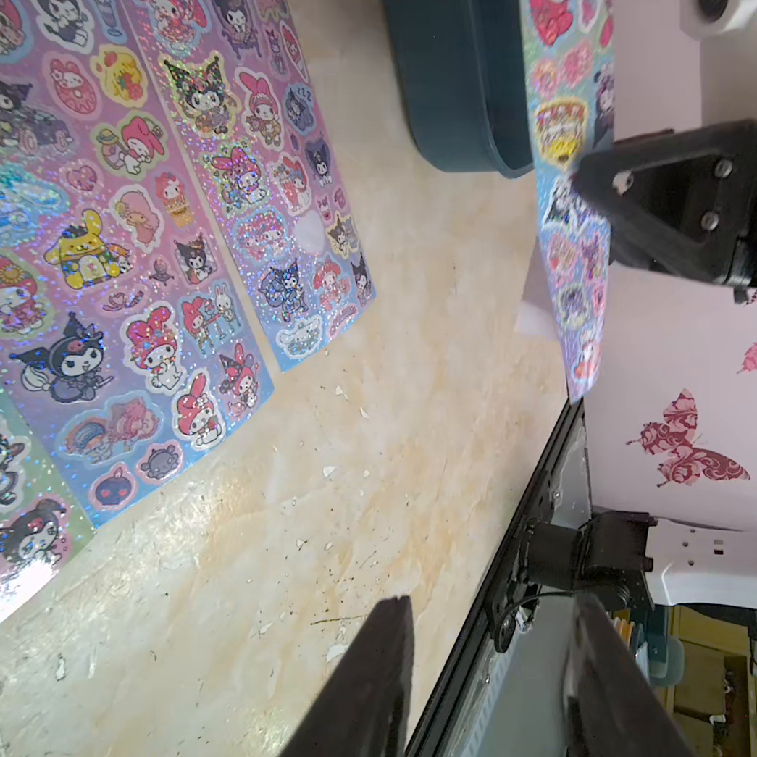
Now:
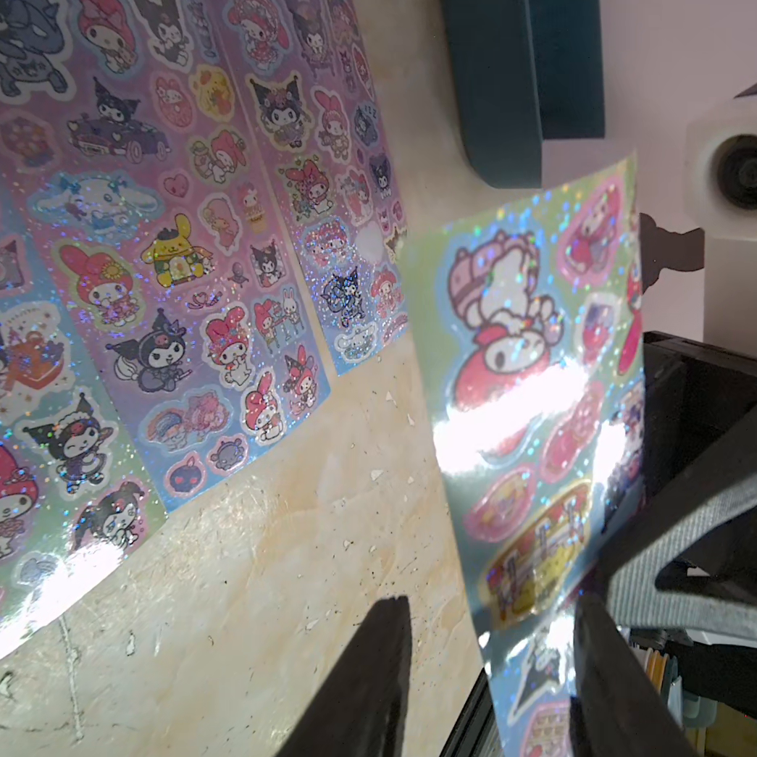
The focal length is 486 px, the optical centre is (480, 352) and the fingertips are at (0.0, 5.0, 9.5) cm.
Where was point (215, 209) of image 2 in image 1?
[130, 203]
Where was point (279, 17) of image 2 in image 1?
out of view
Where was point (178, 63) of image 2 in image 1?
[76, 43]
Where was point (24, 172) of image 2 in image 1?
out of view
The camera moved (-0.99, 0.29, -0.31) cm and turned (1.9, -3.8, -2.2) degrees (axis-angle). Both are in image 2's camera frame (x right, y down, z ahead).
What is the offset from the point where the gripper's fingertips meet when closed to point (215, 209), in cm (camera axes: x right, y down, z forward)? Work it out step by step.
In image 1: (130, 203)
Lens distortion: small
With the camera's turn undone = (130, 203) rotated by (-1.9, 3.8, 2.2) degrees = (185, 214)
Disparity in x = 185 − 215 = -30 px
Pixels from centre = 185 − 480 = -295 px
Depth = (focal length × move right − pixels from centre × move ahead) / disparity = (486 × (-0.99) − (-295) × (-0.31)) / (-30) = (-481.14 − 91.45) / (-30) = -572.59 / (-30) = 19.1 cm
Right of the camera ≈ -10.5 cm
Down from the camera ≈ -5.2 cm
Offset = (right, down, depth) − fingertips = (-10.5, -5.2, 19.1) − (0.0, 5.0, 9.5) = (-10.5, -10.2, 9.6) cm
Would closing now pinch that exact spot? no
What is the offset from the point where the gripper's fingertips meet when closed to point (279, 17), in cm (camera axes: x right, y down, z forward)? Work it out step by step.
In image 1: out of view, so can't triangulate
Depth ≈ 20.8 cm
Right of the camera ≈ -8.6 cm
Down from the camera ≈ -13.5 cm
Offset = (right, down, depth) − fingertips = (-8.6, -13.5, 20.8) − (0.0, 5.0, 9.5) = (-8.6, -18.5, 11.3) cm
Would closing now pinch that exact spot? no
